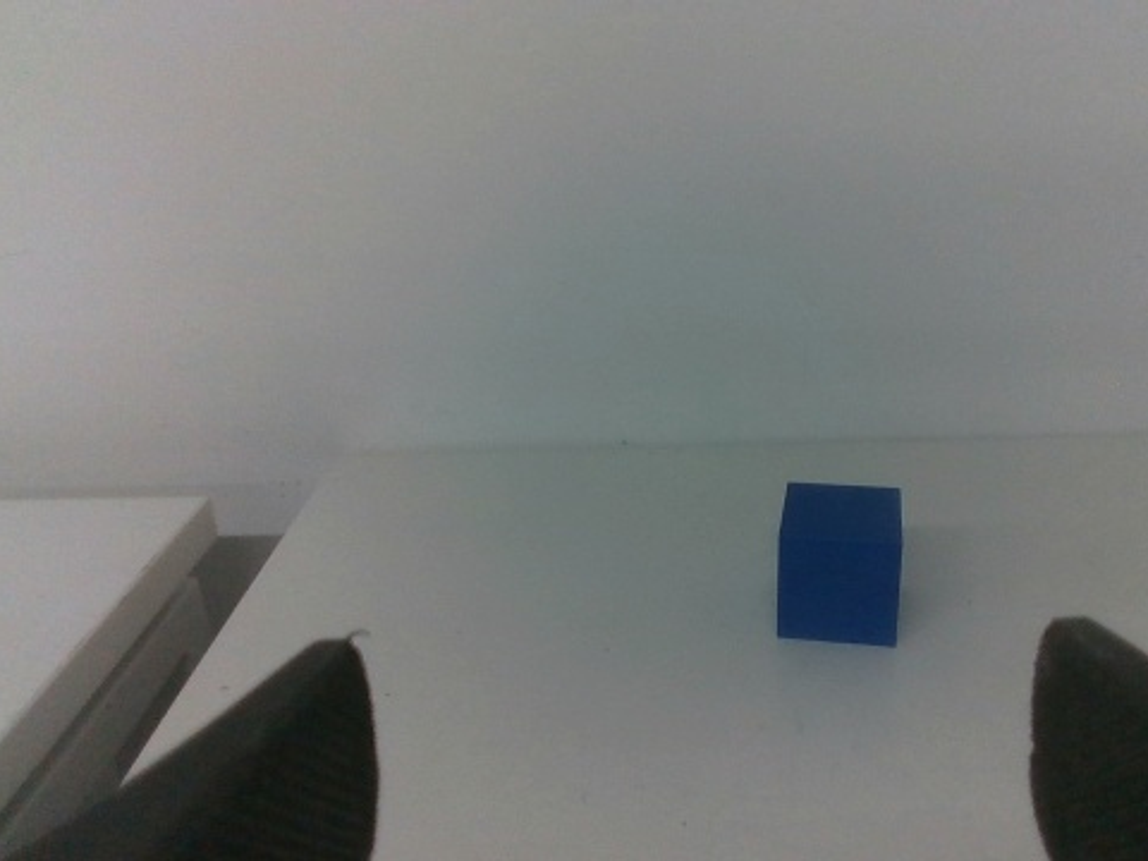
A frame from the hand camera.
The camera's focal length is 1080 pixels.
### Does the blue cube at pixel 840,529 surpass 120 mm in width?
No

